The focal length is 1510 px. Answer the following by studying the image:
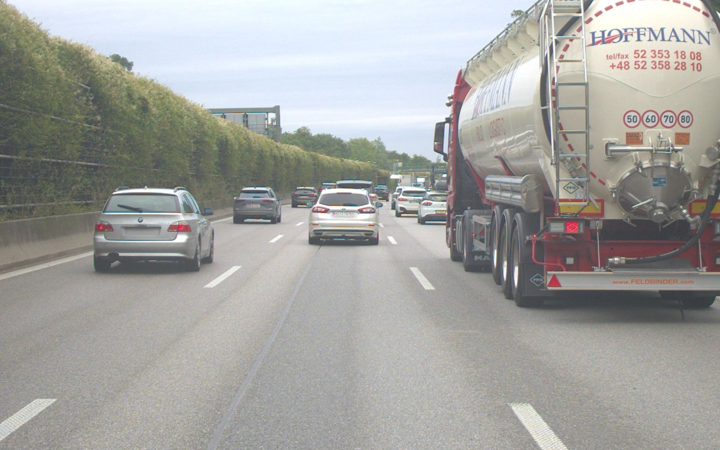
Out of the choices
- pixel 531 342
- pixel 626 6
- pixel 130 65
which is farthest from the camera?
pixel 130 65

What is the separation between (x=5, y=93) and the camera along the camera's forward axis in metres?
29.3

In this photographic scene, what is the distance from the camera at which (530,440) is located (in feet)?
29.7

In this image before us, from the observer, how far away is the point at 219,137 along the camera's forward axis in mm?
66370

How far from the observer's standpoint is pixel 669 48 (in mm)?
15462

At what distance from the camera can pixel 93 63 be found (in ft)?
129

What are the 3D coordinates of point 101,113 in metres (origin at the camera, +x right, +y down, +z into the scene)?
(-6.72, -2.89, 39.15)

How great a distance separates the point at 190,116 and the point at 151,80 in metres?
9.08

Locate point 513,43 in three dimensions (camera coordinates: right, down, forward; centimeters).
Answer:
(222, -261, 2171)

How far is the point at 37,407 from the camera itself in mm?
10178

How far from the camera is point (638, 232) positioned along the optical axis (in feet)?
60.0

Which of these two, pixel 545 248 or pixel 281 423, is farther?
pixel 545 248

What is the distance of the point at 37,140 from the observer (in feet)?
104

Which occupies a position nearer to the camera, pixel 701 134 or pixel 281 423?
pixel 281 423

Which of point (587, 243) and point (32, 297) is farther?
point (32, 297)

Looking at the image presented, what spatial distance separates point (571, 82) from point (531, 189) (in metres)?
3.17

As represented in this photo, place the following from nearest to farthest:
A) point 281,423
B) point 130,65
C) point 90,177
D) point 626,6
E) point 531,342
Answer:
point 281,423 → point 531,342 → point 626,6 → point 90,177 → point 130,65

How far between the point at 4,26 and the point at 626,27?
52.1ft

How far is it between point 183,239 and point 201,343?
32.5ft

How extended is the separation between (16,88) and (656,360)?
19334mm

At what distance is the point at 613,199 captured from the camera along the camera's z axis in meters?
15.9

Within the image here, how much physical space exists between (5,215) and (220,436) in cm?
1925

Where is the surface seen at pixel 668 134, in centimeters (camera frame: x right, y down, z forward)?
(317, -93, 1547)
